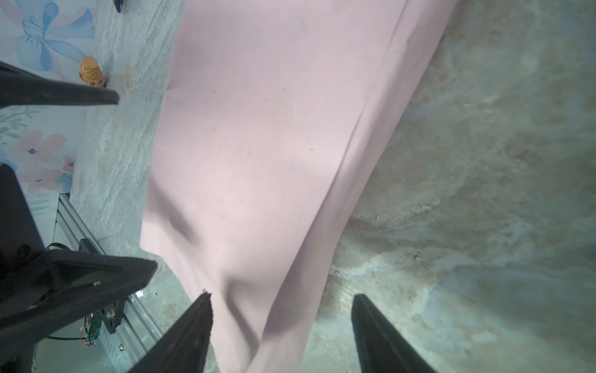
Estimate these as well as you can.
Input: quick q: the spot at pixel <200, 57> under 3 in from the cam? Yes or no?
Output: No
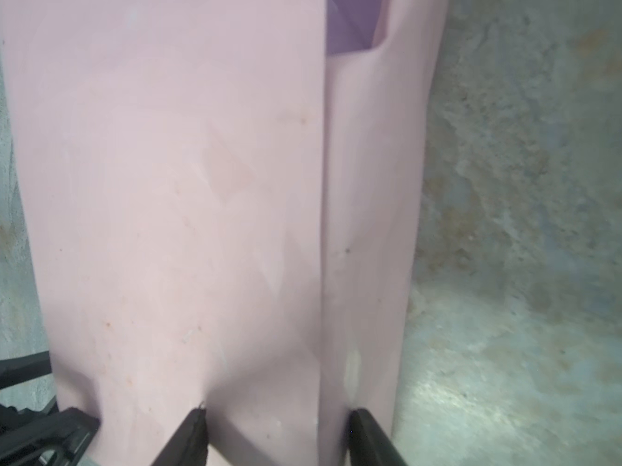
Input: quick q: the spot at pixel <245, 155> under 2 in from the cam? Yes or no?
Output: No
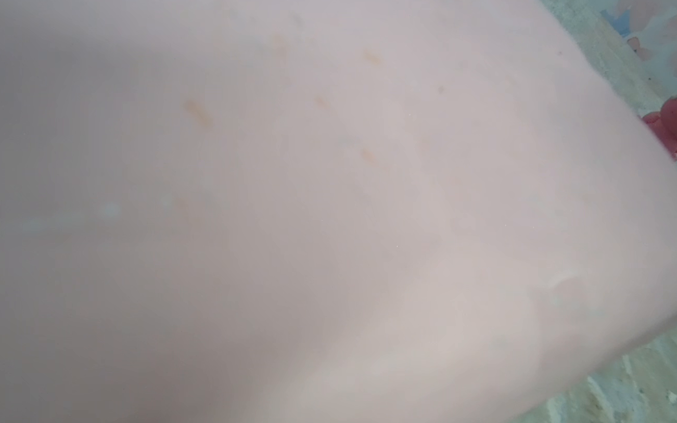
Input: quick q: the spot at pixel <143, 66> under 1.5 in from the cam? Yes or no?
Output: No
